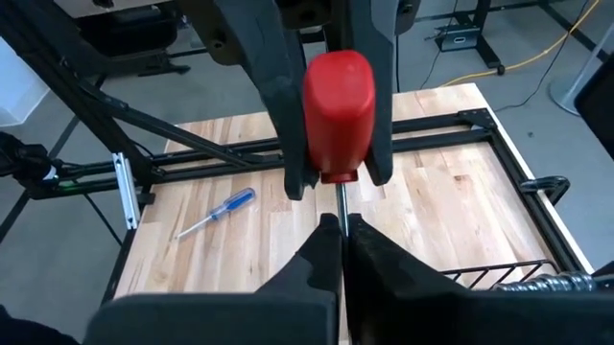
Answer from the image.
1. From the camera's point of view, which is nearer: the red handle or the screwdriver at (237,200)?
the red handle
